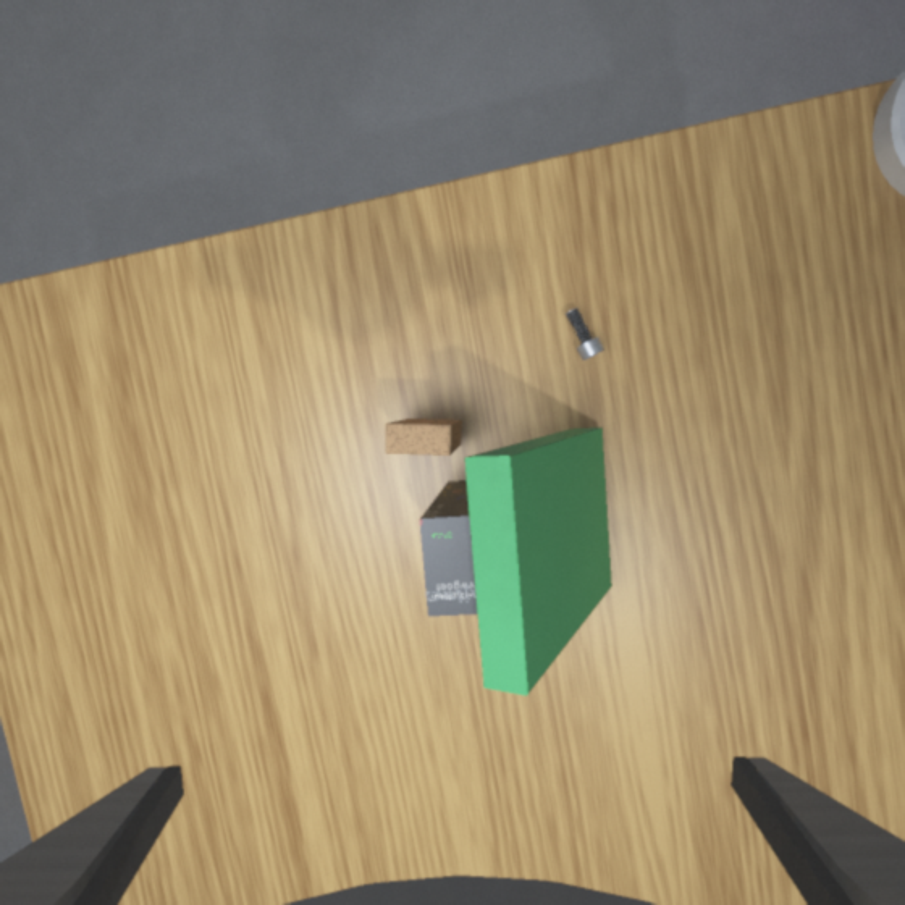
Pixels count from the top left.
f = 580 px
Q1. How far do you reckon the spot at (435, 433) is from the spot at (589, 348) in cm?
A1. 11.6

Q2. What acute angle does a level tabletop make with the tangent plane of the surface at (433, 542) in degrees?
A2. 0

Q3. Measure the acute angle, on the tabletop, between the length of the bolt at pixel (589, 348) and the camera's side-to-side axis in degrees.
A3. 62

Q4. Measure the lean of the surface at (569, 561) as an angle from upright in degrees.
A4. 23

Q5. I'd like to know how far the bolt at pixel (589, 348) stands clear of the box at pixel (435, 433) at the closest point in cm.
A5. 8.7

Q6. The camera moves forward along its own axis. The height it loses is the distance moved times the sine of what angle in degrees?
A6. 82

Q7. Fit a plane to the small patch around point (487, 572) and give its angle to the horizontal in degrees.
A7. 23

